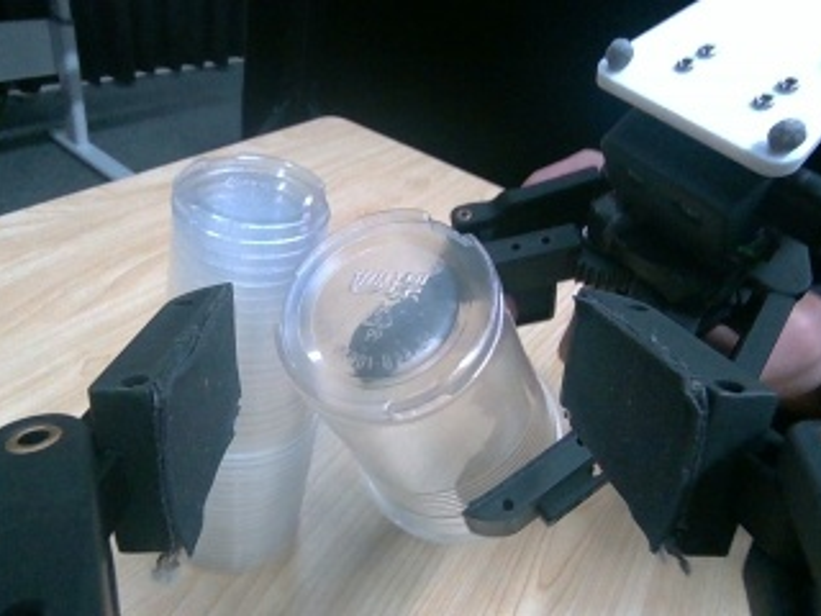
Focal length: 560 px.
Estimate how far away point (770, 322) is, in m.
0.156
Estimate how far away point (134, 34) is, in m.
2.161
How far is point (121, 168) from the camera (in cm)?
166.5
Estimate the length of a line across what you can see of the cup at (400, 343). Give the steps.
Physical span: about 9.1 cm
Edges: (351, 226), (482, 535)
Apparent span = sqrt((482 - 351)^2 + (535 - 226)^2) = 336 px
